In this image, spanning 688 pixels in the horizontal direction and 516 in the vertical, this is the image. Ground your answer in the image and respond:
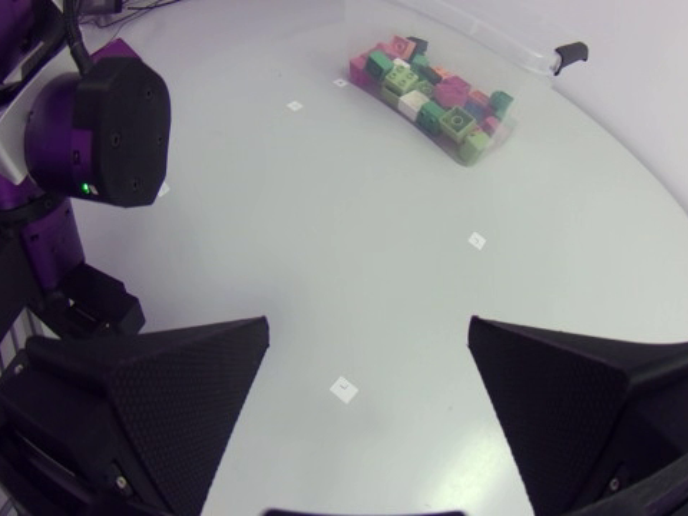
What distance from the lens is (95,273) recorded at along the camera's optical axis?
0.158 meters

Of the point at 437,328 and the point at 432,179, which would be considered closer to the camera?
the point at 437,328

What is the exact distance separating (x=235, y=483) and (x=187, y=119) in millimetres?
419

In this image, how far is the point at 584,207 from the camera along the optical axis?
0.349m

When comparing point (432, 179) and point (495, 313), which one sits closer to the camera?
point (495, 313)

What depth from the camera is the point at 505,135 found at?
34.1 cm

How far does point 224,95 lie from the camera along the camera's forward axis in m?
0.400

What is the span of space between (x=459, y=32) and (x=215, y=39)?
1.595 ft

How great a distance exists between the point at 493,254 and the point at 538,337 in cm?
26.7

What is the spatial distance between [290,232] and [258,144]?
0.425ft

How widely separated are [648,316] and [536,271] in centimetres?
20.1

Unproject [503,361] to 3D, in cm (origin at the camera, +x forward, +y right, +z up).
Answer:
(7.9, 4.3, -2.9)

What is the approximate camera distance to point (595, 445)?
38mm

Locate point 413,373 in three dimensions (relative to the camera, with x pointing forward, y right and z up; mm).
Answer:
(253, 56, -96)

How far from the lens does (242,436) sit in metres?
0.223

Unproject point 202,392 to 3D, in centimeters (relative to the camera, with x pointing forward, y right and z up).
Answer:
(6.7, -3.4, -3.2)

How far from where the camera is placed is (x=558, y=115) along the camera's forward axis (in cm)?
44.4

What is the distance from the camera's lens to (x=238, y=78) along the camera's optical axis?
420 millimetres

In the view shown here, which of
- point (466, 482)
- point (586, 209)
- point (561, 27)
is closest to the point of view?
point (466, 482)

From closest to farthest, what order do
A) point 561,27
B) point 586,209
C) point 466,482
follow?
point 466,482 < point 561,27 < point 586,209

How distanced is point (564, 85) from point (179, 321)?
2.431ft

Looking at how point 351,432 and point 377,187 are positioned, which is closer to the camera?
point 351,432

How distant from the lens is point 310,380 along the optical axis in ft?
0.812
